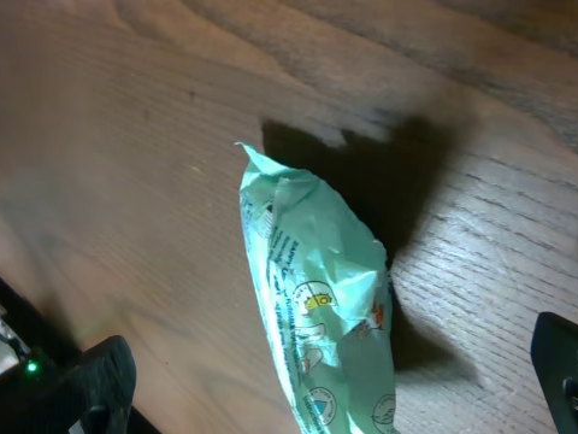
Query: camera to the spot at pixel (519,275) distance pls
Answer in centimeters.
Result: Maybe 11.0 centimeters.
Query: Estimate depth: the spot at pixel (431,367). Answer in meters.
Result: Around 0.145 meters.
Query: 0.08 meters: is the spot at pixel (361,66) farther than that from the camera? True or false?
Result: True
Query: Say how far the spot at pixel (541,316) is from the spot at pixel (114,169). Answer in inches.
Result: About 8.8 inches.
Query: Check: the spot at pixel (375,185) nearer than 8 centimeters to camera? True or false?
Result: False
